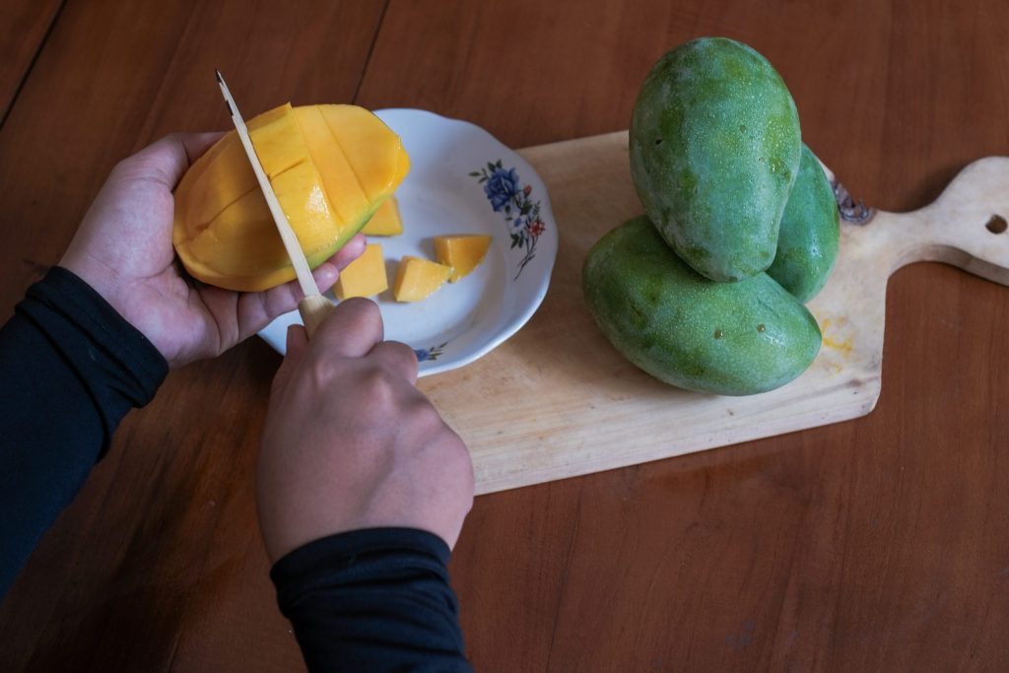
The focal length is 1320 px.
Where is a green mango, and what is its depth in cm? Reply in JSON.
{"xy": [716, 155], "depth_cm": 60.9}
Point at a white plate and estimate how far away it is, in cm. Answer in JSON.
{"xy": [461, 208], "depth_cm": 75.6}
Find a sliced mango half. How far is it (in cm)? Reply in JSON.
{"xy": [303, 184], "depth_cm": 63.3}
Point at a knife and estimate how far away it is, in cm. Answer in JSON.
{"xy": [291, 244], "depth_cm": 60.8}
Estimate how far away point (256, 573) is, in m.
0.650
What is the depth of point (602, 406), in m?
0.694
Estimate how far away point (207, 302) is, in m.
0.684
